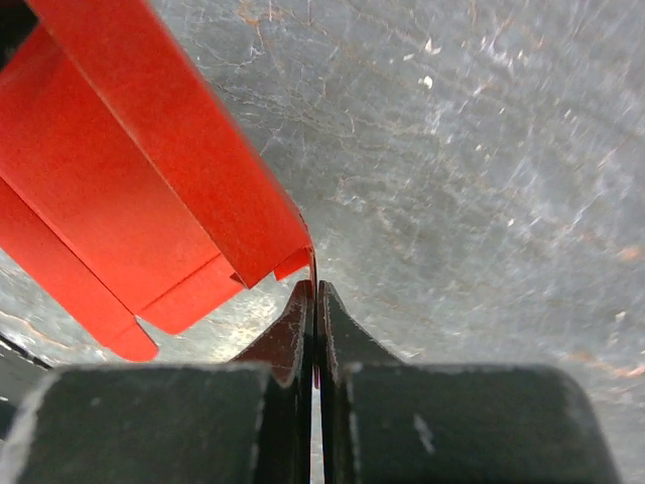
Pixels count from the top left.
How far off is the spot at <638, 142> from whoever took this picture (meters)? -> About 0.318 meters.
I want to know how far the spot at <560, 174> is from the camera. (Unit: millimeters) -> 316 millimeters from the camera.
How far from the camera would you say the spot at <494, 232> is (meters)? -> 0.319 meters.
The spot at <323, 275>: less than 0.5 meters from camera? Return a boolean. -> True
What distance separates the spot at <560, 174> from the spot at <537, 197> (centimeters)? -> It's about 2.6 centimeters.
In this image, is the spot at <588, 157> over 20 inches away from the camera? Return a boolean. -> False
